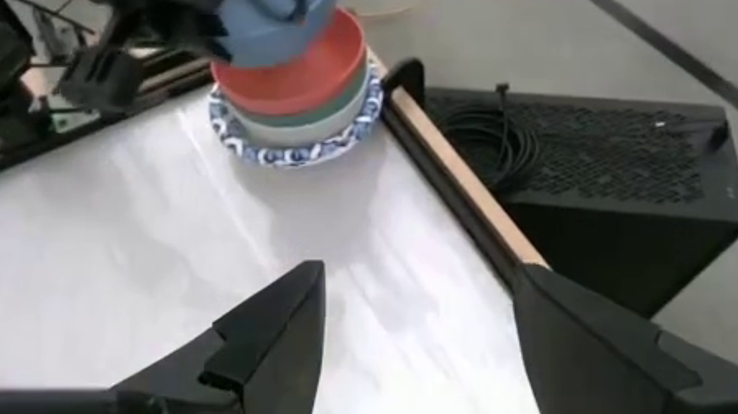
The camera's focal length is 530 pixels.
Prompt: How far is the spot at column 436, row 395 from where the picture was taken?
Options: 0.842 m | 0.443 m | 0.234 m | 0.123 m
Response: 0.443 m

Prompt: Distance from the spot at column 641, row 247 to the spot at column 419, row 288?
Options: 0.579 m | 0.332 m
Response: 0.579 m

Prompt: Depth reading at the spot at column 232, row 344?
Options: 0.025 m | 0.069 m | 0.116 m | 0.041 m
Response: 0.069 m

